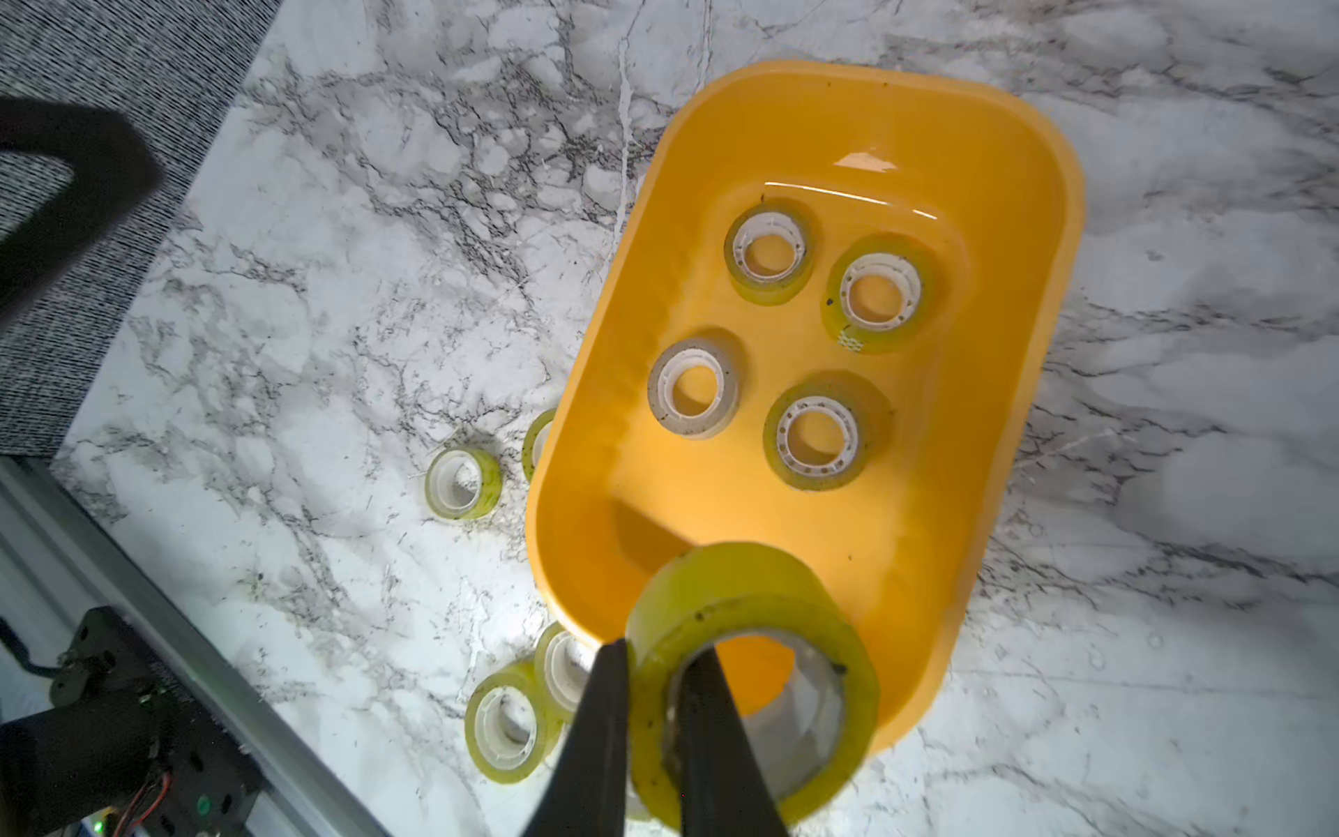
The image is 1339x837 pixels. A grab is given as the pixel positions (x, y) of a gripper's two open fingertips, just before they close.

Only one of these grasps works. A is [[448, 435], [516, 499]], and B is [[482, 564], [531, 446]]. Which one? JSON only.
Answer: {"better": "A", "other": "slips"}

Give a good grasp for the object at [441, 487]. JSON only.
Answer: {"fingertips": [[462, 538], [476, 430]]}

